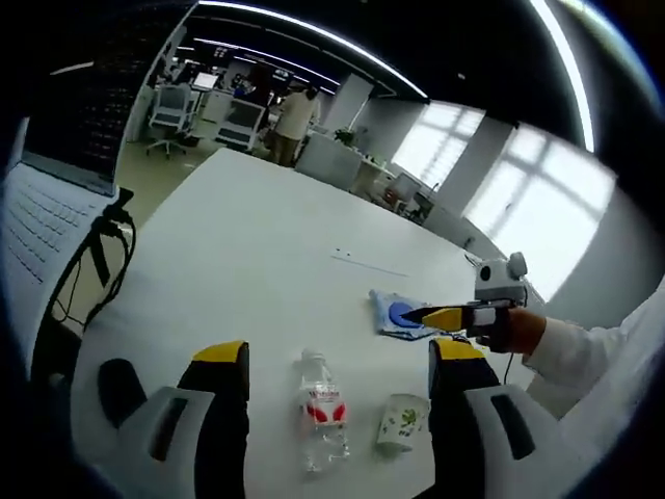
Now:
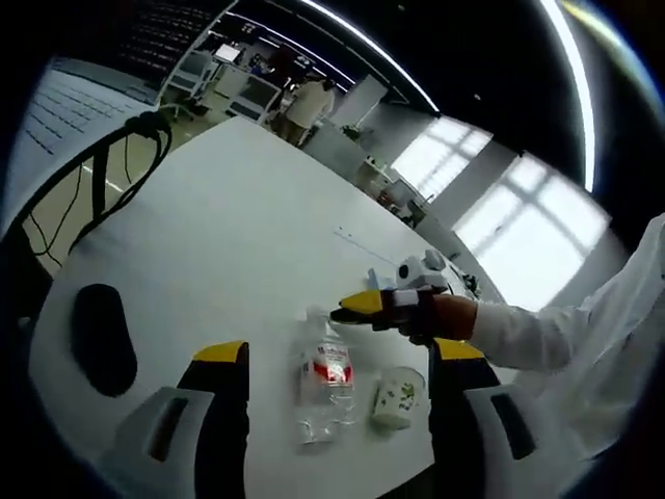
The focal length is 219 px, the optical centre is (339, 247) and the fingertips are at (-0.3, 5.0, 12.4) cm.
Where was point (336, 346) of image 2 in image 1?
[327, 388]
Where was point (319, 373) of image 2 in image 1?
[312, 416]
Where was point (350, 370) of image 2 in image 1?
[344, 408]
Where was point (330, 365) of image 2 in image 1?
[323, 407]
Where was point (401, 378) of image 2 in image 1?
[401, 406]
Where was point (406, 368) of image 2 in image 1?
[406, 395]
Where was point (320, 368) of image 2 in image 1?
[313, 411]
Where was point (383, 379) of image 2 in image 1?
[385, 406]
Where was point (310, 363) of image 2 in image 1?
[304, 406]
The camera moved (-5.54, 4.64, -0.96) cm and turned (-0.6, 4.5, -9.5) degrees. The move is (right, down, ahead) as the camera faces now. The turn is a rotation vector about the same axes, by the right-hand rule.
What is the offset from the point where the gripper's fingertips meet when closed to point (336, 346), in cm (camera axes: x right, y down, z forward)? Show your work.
In image 1: (327, 388)
Lens distortion: too large to triangulate
Depth by eye ≈ 23.1 cm
Right of the camera ≈ -0.4 cm
Down from the camera ≈ 11.3 cm
From the fingertips = (right, down, depth) - fingertips = (-0.4, 11.3, 23.1) - (-0.3, 5.0, 12.4) = (-0.1, 6.3, 10.7) cm
Would the fingertips close on that exact spot? no
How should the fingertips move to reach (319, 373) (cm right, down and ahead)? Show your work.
In image 1: (312, 416)
Lens distortion: too large to triangulate
Depth by eye ≈ 19.7 cm
Right of the camera ≈ -2.0 cm
Down from the camera ≈ 12.9 cm
From the fingertips = (right, down, depth) - fingertips = (-2.0, 12.9, 19.7) - (-0.3, 5.0, 12.4) = (-1.7, 7.9, 7.3) cm
Would the fingertips close on that exact spot? no
